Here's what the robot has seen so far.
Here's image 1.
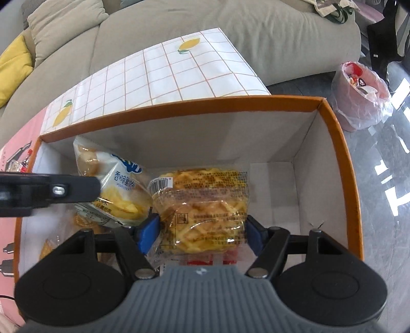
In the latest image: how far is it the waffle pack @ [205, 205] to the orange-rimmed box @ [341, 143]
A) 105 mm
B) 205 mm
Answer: A
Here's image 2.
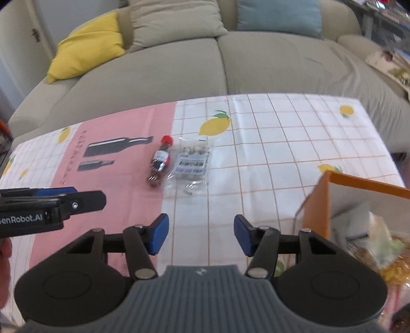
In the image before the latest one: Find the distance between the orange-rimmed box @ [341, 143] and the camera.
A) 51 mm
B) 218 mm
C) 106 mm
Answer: C
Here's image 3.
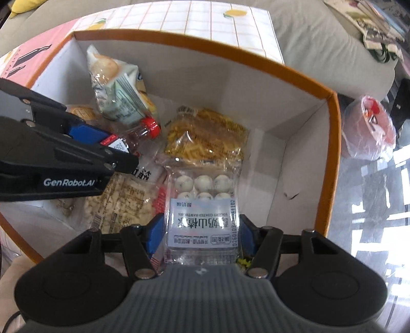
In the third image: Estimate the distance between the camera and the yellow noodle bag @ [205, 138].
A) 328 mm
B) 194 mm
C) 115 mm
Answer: B
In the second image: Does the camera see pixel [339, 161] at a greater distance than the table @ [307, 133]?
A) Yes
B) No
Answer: B
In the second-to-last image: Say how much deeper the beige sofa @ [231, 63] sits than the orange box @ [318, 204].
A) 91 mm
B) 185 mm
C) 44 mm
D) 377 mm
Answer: D
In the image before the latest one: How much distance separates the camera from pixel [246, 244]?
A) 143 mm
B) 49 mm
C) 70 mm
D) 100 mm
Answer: D
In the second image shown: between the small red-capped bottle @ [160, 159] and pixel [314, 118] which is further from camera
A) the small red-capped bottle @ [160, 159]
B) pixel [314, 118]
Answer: B
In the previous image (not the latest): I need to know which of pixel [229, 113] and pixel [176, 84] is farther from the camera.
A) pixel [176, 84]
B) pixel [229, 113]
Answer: A
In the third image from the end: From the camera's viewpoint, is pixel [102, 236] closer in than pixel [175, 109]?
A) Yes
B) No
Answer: A
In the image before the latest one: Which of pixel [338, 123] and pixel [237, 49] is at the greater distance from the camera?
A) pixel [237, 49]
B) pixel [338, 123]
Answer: A
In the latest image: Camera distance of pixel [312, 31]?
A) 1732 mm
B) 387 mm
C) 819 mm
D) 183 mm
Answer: B
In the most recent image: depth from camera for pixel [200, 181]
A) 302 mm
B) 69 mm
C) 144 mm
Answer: C
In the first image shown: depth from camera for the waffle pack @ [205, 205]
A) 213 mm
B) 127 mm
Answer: B
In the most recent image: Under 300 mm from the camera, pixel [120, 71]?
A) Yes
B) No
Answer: A
